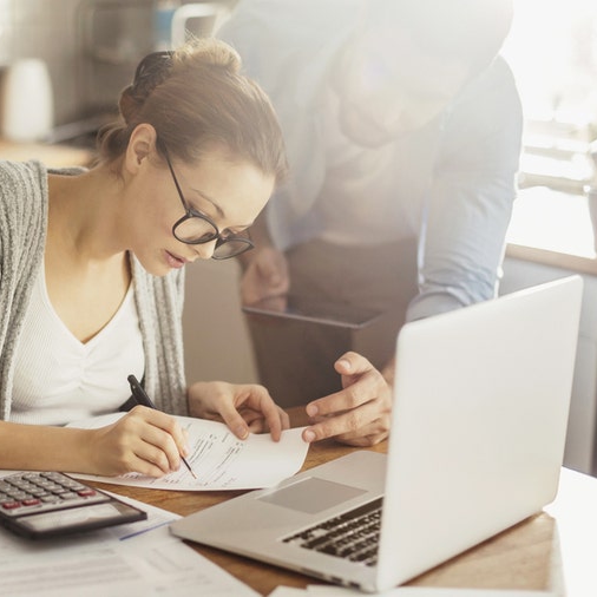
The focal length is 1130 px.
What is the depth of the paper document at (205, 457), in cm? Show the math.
Opposite edges: (66, 426), (305, 440)
Actual size ≈ 29.8 cm
Size in pixels = sqrt((305 - 66)^2 + (440 - 426)^2) = 239 px
Distance from the camera = focal length * actual size / size in pixels = 1130 * 29.8 / 239 = 140.9 cm
